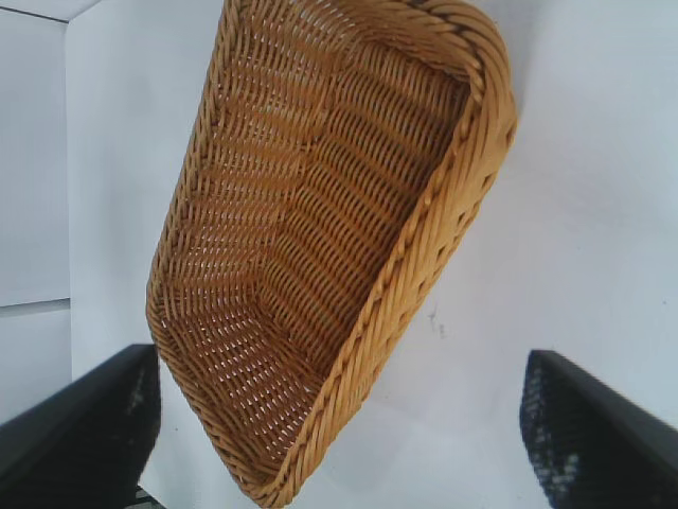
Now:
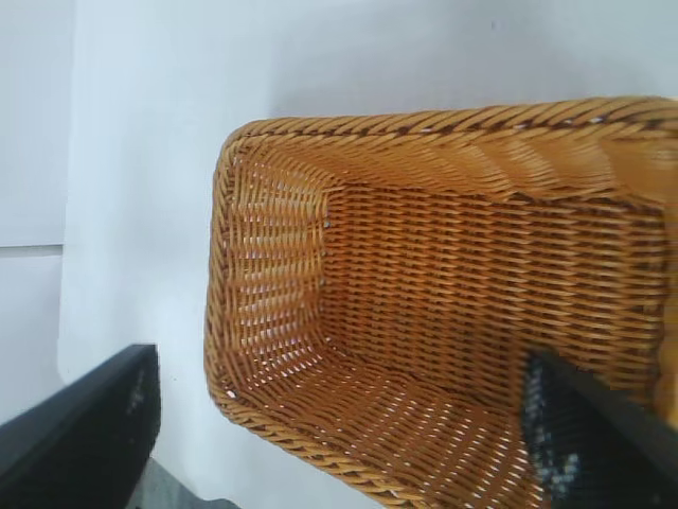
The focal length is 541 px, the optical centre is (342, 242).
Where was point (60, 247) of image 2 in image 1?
[67, 301]
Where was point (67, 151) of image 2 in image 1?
[69, 205]
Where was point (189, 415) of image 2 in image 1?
[192, 465]
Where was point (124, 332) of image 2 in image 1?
hidden
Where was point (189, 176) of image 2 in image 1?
hidden
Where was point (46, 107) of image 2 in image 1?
[46, 164]
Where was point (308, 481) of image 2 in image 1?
out of view
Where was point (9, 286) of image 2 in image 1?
[17, 344]
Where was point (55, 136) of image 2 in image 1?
[57, 191]
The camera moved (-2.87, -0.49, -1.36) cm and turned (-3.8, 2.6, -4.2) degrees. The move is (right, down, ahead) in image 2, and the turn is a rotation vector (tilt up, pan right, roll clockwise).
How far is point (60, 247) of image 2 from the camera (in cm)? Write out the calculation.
Same point in image 1: (67, 301)
Lens distortion: small
With the camera's turn undone = (67, 301) rotated by (3.8, -2.6, 4.2) degrees = (34, 244)
Parallax in x = 34 - 60 = -26 px
Pixels from centre = 34 - 342 = -308 px
Depth = (focal length * move right - pixels from centre * move ahead) / parallax = (541 * (-2.87) - (-308) * (-1.36)) / (-26) = (-1552.67 - 418.88) / (-26) = -1971.55 / (-26) = 75.8 cm
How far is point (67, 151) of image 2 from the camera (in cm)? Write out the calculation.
Same point in image 1: (69, 205)
Lens distortion: small
With the camera's turn undone = (69, 205) rotated by (3.8, -2.6, 4.2) degrees = (40, 146)
Parallax in x = 40 - 67 = -27 px
Pixels from centre = 40 - 342 = -302 px
Depth = (focal length * move right - pixels from centre * move ahead) / parallax = (541 * (-2.87) - (-302) * (-1.36)) / (-27) = (-1552.67 - 410.72) / (-27) = -1963.39 / (-27) = 72.7 cm
